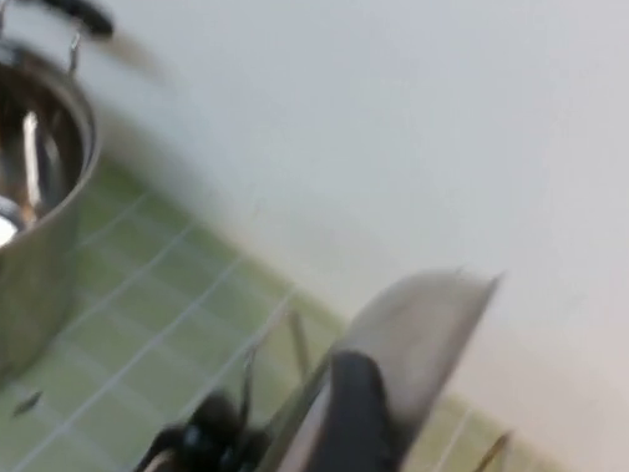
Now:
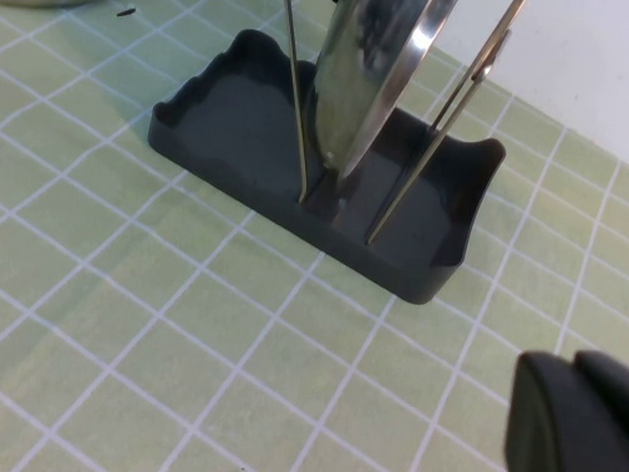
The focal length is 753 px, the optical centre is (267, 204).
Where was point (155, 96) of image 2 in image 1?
out of view
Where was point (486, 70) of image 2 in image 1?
out of view
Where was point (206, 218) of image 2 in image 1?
out of view
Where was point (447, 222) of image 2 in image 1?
out of view
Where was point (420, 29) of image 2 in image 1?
out of view
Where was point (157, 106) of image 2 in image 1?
out of view
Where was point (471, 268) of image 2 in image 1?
out of view
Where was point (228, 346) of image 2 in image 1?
out of view
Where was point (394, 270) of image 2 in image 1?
out of view
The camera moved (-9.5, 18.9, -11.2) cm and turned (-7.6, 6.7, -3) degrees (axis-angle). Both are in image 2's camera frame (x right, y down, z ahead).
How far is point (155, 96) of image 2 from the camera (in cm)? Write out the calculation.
Same point in image 1: out of view, so can't triangulate
Estimated depth ≈ 50.0 cm
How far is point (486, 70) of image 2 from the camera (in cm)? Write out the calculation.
Same point in image 1: out of view, so can't triangulate
Estimated depth ≈ 42.7 cm
